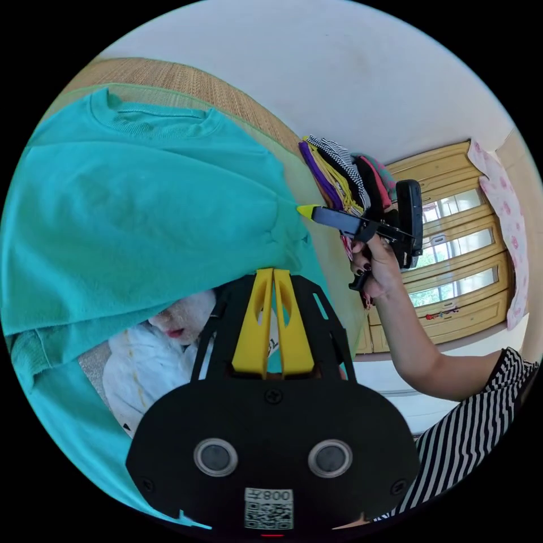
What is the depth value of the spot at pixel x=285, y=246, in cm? 39.6cm
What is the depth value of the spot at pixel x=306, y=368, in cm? 6.2cm
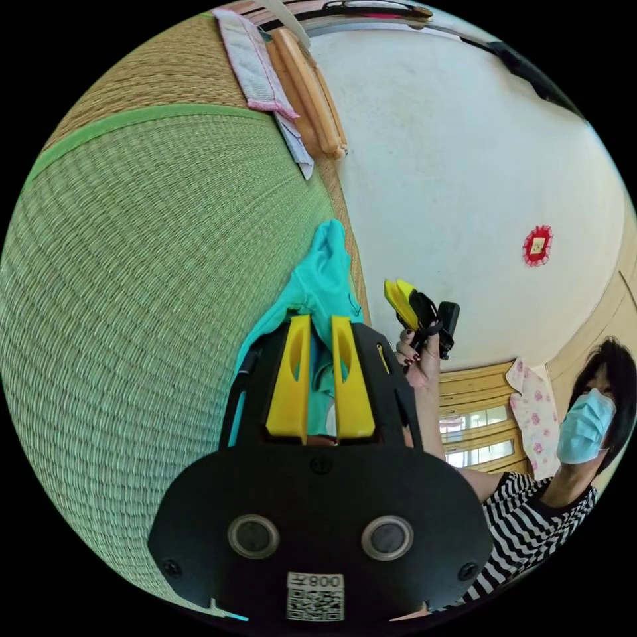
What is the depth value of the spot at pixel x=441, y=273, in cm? 112.7cm
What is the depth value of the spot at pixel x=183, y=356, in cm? 10.4cm
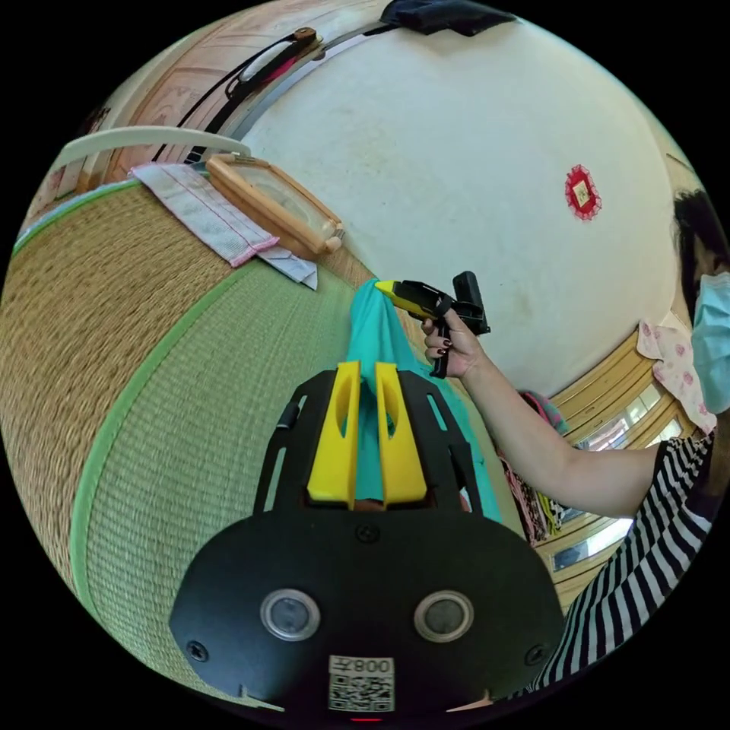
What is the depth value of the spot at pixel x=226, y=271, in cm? 32.0cm
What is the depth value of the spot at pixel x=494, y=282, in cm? 108.3cm
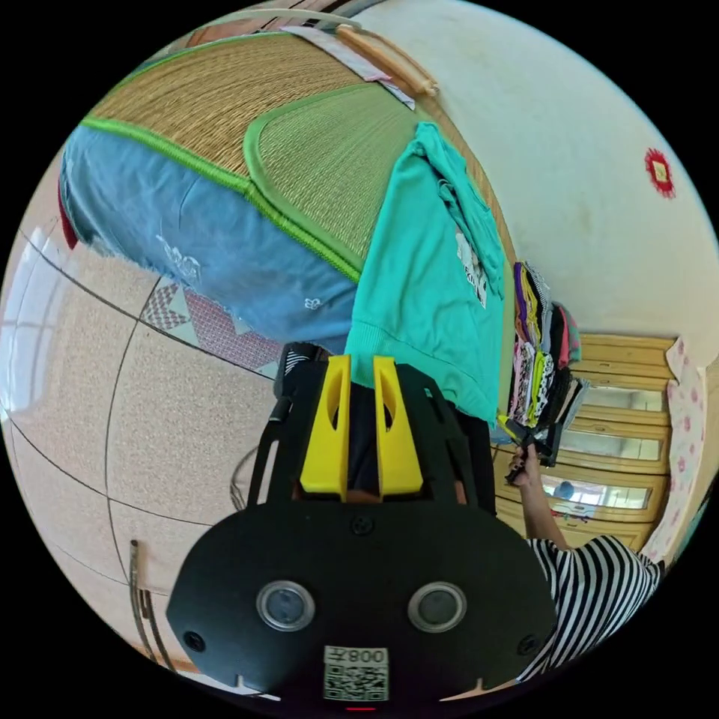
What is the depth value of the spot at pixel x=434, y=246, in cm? 40.7cm
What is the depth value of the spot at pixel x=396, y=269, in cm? 31.5cm
